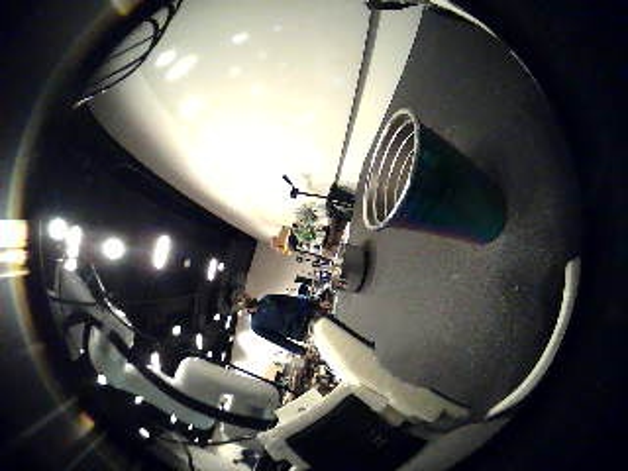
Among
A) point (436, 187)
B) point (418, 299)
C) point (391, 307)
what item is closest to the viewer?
point (436, 187)

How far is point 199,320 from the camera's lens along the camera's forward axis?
10.211ft

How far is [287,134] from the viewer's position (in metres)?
0.823

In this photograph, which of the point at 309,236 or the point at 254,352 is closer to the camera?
the point at 309,236

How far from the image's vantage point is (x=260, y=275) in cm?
542.3

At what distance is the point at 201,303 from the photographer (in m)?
3.272

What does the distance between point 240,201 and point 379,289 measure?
2.285 m

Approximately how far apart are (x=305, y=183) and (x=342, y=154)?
1.699ft

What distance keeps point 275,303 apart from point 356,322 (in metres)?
1.259

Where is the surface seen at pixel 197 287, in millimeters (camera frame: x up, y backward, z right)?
(-1483, -3235, -3081)

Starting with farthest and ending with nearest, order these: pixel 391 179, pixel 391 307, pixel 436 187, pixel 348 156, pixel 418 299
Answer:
pixel 348 156, pixel 391 307, pixel 418 299, pixel 391 179, pixel 436 187

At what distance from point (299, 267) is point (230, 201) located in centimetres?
376.8

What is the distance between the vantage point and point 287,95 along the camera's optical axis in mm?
560

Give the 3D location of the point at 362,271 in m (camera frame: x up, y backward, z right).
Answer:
(-0.121, -0.434, 0.145)

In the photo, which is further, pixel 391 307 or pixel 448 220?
pixel 391 307

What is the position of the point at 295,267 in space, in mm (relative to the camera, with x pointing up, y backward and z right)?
(-1329, -5430, -670)

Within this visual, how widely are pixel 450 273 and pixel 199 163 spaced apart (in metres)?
1.985

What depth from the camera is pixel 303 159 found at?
1037 mm

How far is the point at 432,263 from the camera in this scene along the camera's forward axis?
0.174m

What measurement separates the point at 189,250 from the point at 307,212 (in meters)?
3.275

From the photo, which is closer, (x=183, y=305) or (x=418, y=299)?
(x=418, y=299)

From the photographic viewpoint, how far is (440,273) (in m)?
0.153

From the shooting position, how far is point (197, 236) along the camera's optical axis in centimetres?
318.6
